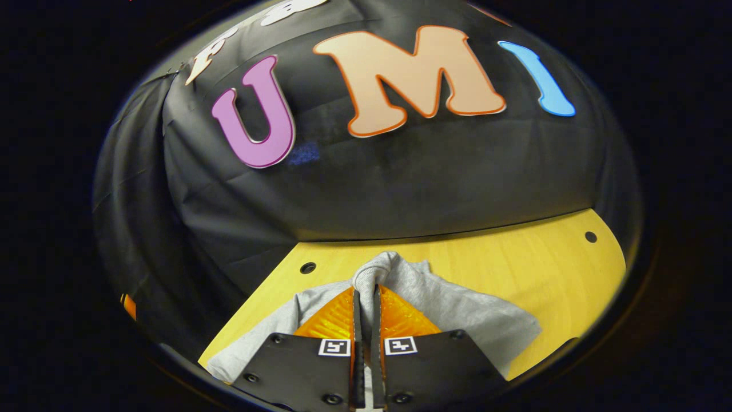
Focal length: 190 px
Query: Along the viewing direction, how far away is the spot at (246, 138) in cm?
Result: 38.1 centimeters
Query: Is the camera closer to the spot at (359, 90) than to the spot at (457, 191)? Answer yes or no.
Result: yes
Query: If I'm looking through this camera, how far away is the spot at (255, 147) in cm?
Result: 39.7 centimeters
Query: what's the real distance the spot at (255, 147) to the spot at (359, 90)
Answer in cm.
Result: 31.0 centimeters
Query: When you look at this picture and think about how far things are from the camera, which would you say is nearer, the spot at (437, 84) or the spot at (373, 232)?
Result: the spot at (437, 84)
